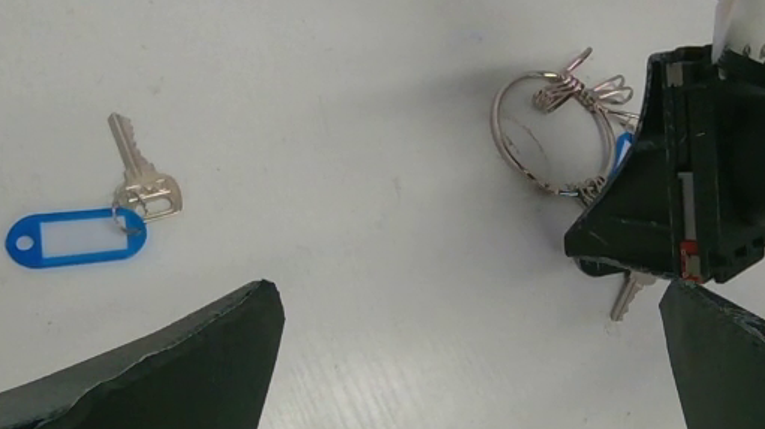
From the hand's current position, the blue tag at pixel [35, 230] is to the left.
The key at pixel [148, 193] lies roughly 19.4cm from the fingertips.
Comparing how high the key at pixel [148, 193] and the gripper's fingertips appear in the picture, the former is higher.
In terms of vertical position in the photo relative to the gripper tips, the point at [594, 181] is further up.
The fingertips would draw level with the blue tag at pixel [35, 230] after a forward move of 7.6cm.
